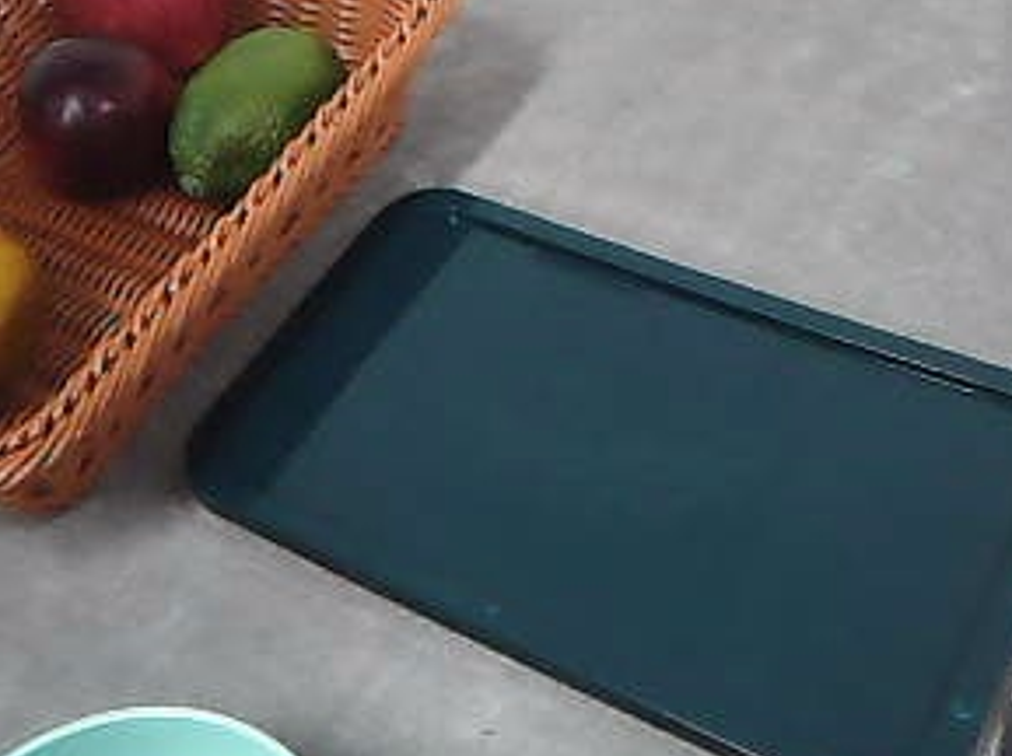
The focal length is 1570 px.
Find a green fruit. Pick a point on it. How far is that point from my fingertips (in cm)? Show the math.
Where the fingertips would meet: at (429, 748), depth ≈ 12.3 cm
Green fruit: at (274, 75), depth ≈ 57.9 cm
Ahead = object depth − fingertip depth = 57.9 − 12.3 = 45.6 cm
Right of the fingertips ≈ -5.3 cm
Down from the fingertips ≈ -13.8 cm
Total distance = √(ahead² + right² + down²) = √(45.6² + (-5.3)² + (-13.8)²) = 47.9 cm
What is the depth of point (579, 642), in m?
0.47
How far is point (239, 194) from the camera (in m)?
0.59
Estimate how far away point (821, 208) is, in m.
0.58
